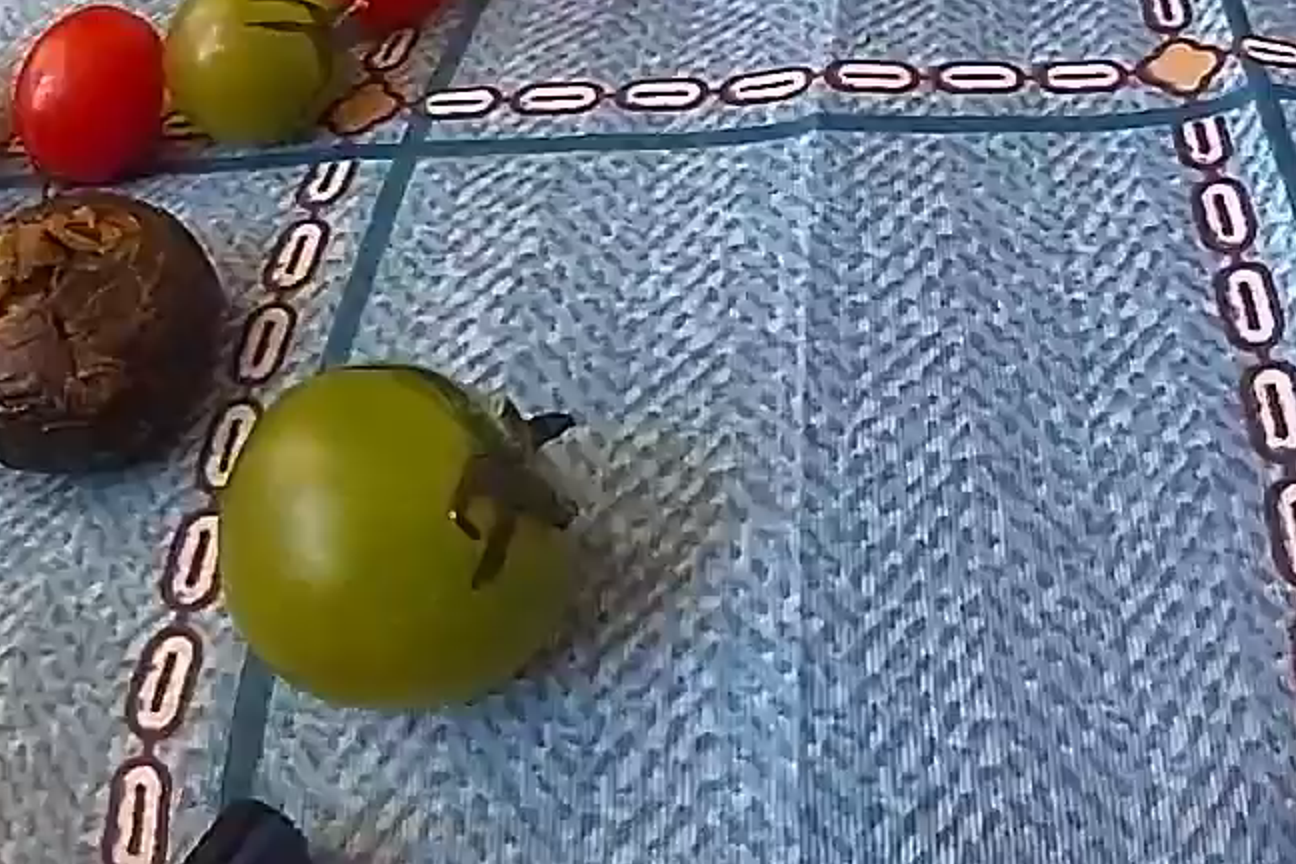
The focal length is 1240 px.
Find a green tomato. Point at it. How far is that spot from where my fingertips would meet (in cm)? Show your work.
Where the fingertips would meet: at (823, 800), depth ≈ 12.9 cm
Green tomato: at (397, 525), depth ≈ 10.1 cm
Forward = object depth - fingertip depth = 10.1 - 12.9 = -2.8 cm
Right of the fingertips ≈ -3.6 cm
Down from the fingertips ≈ -3.1 cm
Total distance = √(forward² + right² + down²) = √((-2.8)² + (-3.6)² + (-3.1)²) = 5.5 cm
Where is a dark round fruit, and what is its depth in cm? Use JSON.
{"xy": [75, 327], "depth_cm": 12.7}
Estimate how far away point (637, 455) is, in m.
0.140
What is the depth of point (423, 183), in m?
0.167
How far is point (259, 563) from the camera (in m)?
0.103
